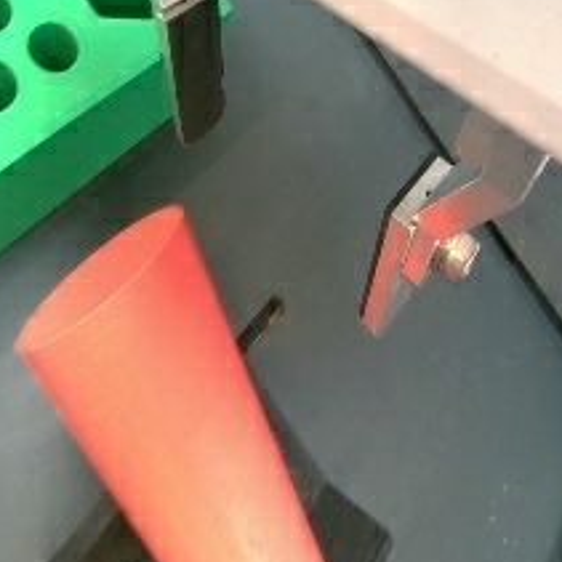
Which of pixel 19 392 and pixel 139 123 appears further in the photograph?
pixel 139 123

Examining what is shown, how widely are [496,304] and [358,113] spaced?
149 mm

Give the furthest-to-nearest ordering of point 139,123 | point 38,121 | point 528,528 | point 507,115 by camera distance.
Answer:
point 528,528
point 139,123
point 38,121
point 507,115

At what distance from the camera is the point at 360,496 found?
24.1 centimetres

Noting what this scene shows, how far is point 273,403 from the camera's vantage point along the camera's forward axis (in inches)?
9.10

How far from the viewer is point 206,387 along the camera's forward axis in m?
0.125

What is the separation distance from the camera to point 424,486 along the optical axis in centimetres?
25.7

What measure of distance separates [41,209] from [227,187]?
0.347 feet

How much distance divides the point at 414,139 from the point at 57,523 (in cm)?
30.2

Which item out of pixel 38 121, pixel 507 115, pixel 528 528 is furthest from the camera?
pixel 528 528

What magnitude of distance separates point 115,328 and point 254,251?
0.156 metres

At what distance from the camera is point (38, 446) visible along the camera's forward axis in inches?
7.49

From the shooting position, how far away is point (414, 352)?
27.9cm

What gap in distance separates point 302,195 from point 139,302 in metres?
0.185

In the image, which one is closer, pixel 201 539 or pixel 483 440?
pixel 201 539

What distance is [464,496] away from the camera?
26.5cm

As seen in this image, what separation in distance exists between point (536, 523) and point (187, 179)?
281 mm

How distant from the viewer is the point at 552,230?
12.41 inches

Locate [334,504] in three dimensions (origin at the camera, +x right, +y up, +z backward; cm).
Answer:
(2.8, -8.8, -22.0)

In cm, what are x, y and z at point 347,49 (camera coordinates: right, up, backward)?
(5.2, 13.7, -32.8)

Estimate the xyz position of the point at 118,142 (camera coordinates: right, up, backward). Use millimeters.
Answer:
(-90, 58, -227)

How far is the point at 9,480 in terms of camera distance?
0.183 m

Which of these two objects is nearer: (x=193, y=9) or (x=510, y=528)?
(x=193, y=9)
